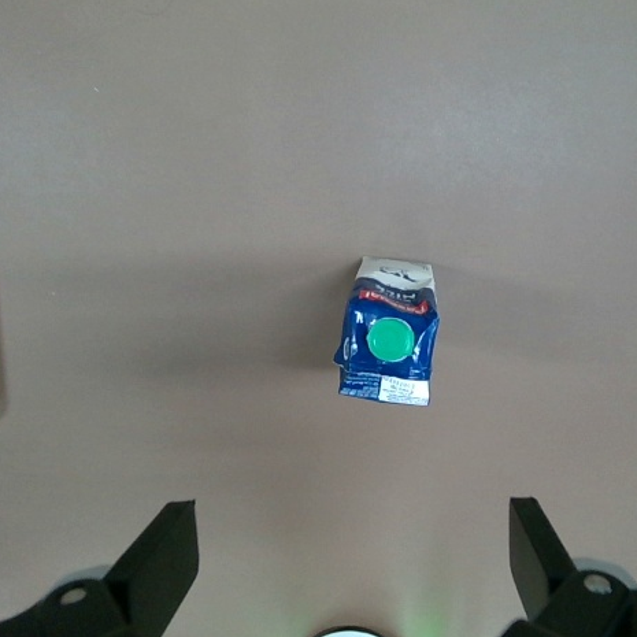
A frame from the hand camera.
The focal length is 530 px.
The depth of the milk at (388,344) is 15.2 inches.
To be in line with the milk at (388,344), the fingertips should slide 0.5 inches right.
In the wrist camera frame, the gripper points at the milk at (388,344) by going up.
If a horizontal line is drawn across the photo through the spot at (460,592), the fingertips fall above it.
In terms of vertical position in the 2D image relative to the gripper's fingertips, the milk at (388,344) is further up.
